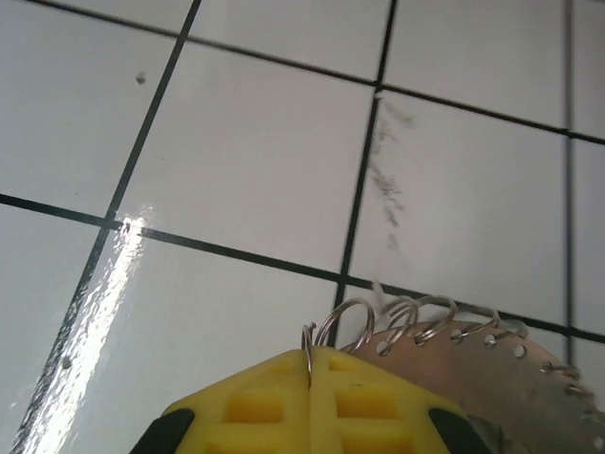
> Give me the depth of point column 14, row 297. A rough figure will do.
approx. 14 cm
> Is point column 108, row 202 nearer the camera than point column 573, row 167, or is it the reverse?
point column 108, row 202
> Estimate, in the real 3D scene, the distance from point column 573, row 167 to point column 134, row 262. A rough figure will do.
approx. 21 cm
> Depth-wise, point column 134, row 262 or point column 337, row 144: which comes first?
point column 134, row 262
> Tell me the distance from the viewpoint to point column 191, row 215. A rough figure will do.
approx. 16 cm
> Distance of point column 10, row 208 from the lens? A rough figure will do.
approx. 15 cm
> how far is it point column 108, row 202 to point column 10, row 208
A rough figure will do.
approx. 4 cm
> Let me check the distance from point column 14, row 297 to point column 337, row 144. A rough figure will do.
approx. 15 cm
